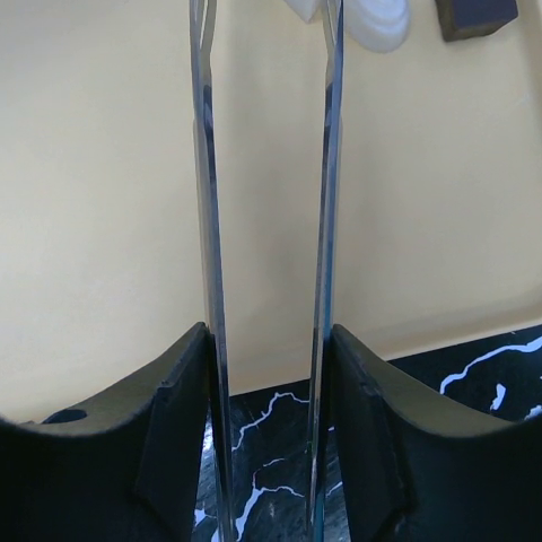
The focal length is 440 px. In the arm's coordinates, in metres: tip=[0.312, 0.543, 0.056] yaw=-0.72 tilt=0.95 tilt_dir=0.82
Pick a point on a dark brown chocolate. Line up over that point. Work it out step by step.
Dark brown chocolate: pixel (465, 19)
Spot straight below the gripper: (266, 329)
Gap right in the picture ~ 0.081 m
Gap up in the picture ~ 0.124 m
Picture right, in the arm's axes = (cos(yaw), sin(yaw)) = (cos(-0.72), sin(-0.72)) = (0.752, -0.659)
Picture up, in the arm's axes = (-sin(yaw), cos(yaw)) = (0.659, 0.752)
Move = gap right * picture right + gap up * picture up = 0.081 * (0.752, -0.659) + 0.124 * (0.659, 0.752) = (0.143, 0.040) m
New position = tip + move = (0.312, 0.543) + (0.143, 0.040) = (0.455, 0.583) m
Length of the move = sqrt(0.143**2 + 0.040**2) = 0.148 m
Lined up already (within 0.02 m)? 0.148 >= 0.02, so no
